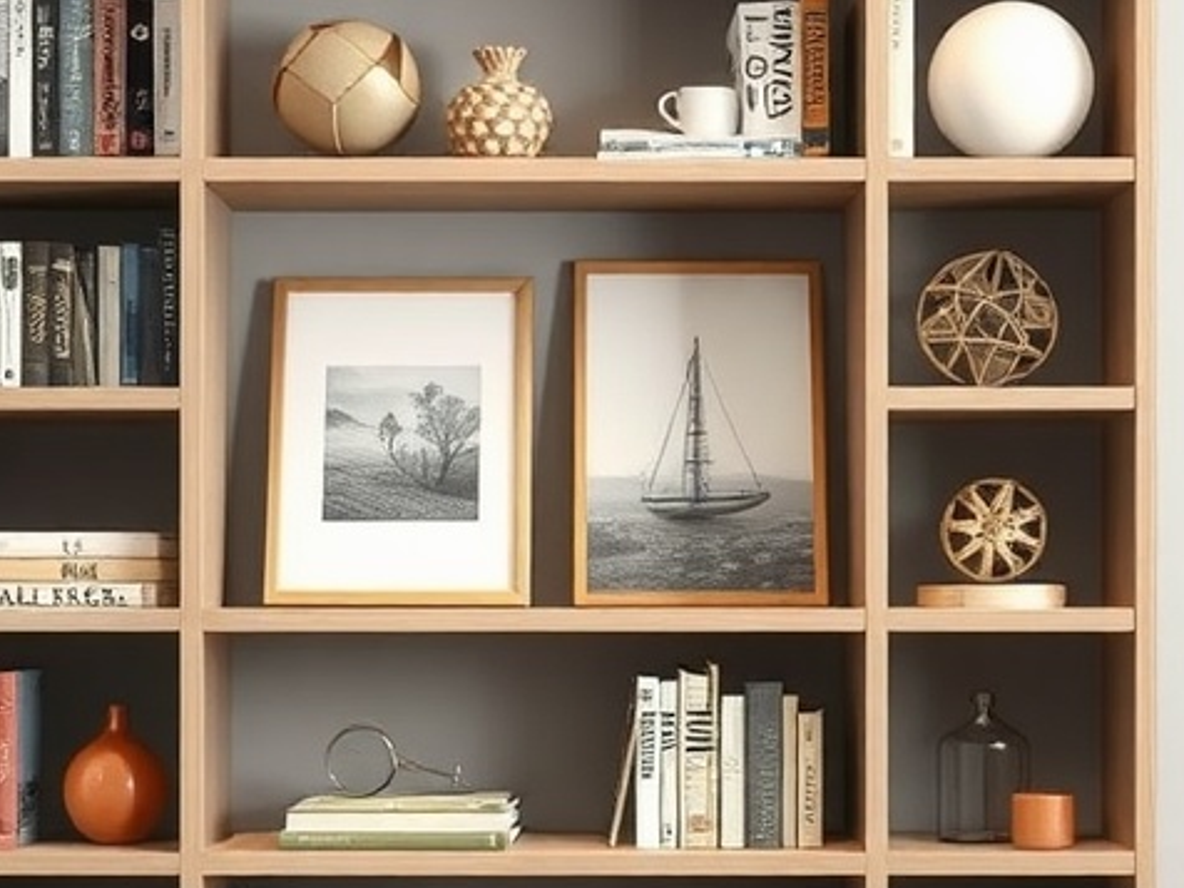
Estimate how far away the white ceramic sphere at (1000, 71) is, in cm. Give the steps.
Endpoints: (926, 80), (1095, 80)
True size ~ 19.4 cm
Size in the image = 1095 - 926 = 169 px
Focal length ~ 2580 px
Depth = focal length * true size / size in the image = 2580 * 19.4 / 169 = 296.2 cm
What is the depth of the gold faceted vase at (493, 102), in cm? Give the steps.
Endpoints: (499, 45), (499, 159)
True size ~ 13.3 cm
Size in the image = 159 - 45 = 114 px
Depth = focal length * true size / size in the image = 2580 * 13.3 / 114 = 301.0 cm
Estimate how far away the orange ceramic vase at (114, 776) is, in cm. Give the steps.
Endpoints: (114, 704), (114, 848)
True size ~ 16.8 cm
Size in the image = 848 - 704 = 144 px
Depth = focal length * true size / size in the image = 2580 * 16.8 / 144 = 301.0 cm
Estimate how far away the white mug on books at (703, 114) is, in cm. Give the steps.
Endpoints: (657, 112), (739, 112)
True size ~ 9.6 cm
Size in the image = 739 - 657 = 82 px
Depth = focal length * true size / size in the image = 2580 * 9.6 / 82 = 302.0 cm
